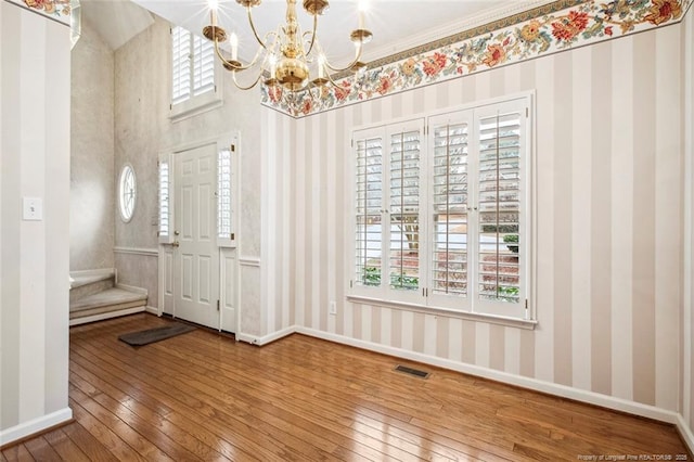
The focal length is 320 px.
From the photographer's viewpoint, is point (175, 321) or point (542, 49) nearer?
point (542, 49)

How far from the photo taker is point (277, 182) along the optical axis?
136 inches

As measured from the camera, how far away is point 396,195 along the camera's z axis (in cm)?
295

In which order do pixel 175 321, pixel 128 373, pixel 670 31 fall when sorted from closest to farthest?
pixel 670 31, pixel 128 373, pixel 175 321

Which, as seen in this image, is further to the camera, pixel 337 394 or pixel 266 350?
pixel 266 350

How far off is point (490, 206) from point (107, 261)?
5667 mm

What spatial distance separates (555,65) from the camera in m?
2.31

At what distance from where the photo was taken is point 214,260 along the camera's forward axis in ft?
12.3

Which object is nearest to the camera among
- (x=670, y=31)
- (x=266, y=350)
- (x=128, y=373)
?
(x=670, y=31)

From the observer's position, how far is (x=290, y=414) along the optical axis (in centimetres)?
206

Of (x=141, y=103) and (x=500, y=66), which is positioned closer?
(x=500, y=66)

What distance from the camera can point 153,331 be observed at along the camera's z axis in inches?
147

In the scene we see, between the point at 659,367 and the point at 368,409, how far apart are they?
6.02 ft

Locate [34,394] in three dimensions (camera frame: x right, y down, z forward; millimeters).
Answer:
(-1810, 944, 1863)

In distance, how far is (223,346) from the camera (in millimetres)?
3283

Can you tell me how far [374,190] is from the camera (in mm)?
3084

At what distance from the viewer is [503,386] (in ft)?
8.02

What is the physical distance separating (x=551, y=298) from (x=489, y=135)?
1.30 meters

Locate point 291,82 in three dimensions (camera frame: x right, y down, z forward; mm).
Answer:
(-291, -771, 1677)

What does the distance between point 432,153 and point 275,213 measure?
67.4 inches

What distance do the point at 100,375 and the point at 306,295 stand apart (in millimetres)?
1880

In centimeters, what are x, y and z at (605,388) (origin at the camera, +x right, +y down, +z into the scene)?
(173, 105, 215)

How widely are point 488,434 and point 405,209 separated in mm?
1735
